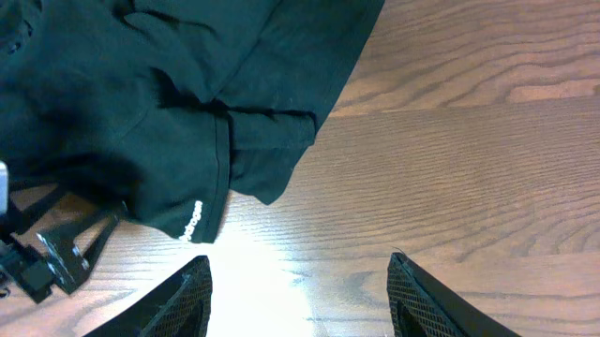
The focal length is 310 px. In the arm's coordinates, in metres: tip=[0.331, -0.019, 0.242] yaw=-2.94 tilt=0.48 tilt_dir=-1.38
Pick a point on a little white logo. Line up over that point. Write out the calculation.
Little white logo: at (197, 215)
Going straight down, the gripper lands at: (296, 208)
Offset right in the image ~ -0.109 m
Offset up in the image ~ -0.007 m
Image right, in the arm's axes = (cos(yaw), sin(yaw)) = (cos(-2.94), sin(-2.94)) = (-0.980, -0.200)
Image up, in the arm's axes = (-sin(yaw), cos(yaw)) = (0.200, -0.980)
Move = offset right * image right + offset up * image up = -0.109 * (-0.980, -0.200) + (-0.007) * (0.200, -0.980) = (0.105, 0.029) m
Target = tip + move = (0.331, -0.019) + (0.105, 0.029) = (0.436, 0.010) m
Length of the move = sqrt(0.105**2 + 0.029**2) = 0.109 m
Already lined up (within 0.02 m)? 0.109 >= 0.02, so no
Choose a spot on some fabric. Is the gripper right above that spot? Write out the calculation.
Fabric: at (170, 95)
Going straight down, the gripper lands at: (296, 208)
Offset right in the image ~ -0.141 m
Offset up in the image ~ 0.126 m
Image right, in the arm's axes = (cos(yaw), sin(yaw)) = (cos(-2.94), sin(-2.94)) = (-0.980, -0.200)
Image up, in the arm's axes = (-sin(yaw), cos(yaw)) = (0.200, -0.980)
Move = offset right * image right + offset up * image up = -0.141 * (-0.980, -0.200) + 0.126 * (0.200, -0.980) = (0.163, -0.095) m
Target = tip + move = (0.331, -0.019) + (0.163, -0.095) = (0.494, -0.114) m
Length of the move = sqrt(0.163**2 + (-0.095)**2) = 0.189 m
Lined up (within 0.02 m)? 0.189 >= 0.02, so no
